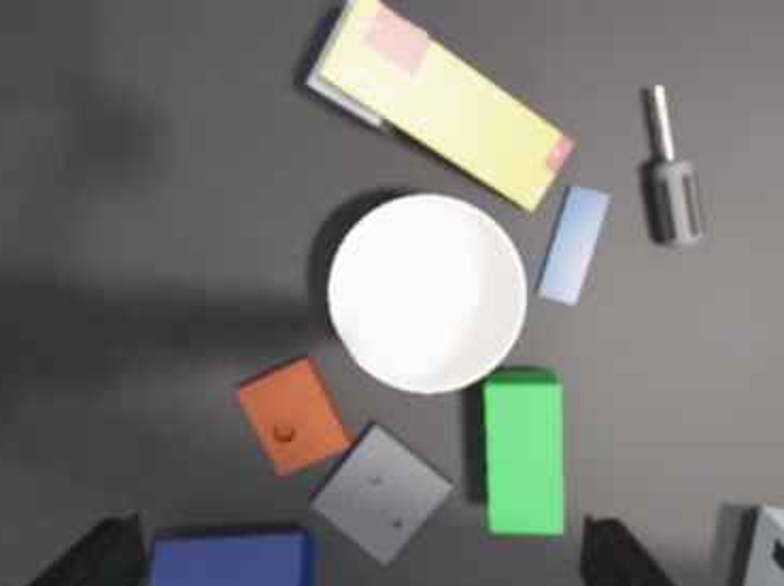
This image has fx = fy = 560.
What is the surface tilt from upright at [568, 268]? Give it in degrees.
90

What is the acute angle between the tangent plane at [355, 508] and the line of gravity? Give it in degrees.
90

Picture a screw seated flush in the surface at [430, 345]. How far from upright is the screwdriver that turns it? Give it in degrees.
50

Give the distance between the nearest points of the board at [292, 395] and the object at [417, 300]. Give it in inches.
2.1

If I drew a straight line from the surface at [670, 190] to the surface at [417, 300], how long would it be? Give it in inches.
6.2

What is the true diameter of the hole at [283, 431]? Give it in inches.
0.7

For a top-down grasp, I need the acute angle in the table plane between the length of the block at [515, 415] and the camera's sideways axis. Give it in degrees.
87

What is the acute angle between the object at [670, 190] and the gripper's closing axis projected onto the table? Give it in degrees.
77

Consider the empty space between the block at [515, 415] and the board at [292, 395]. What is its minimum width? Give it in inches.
3.6

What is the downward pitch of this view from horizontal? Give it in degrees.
78

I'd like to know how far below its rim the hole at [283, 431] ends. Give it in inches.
0.3

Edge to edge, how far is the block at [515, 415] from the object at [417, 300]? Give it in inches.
0.5

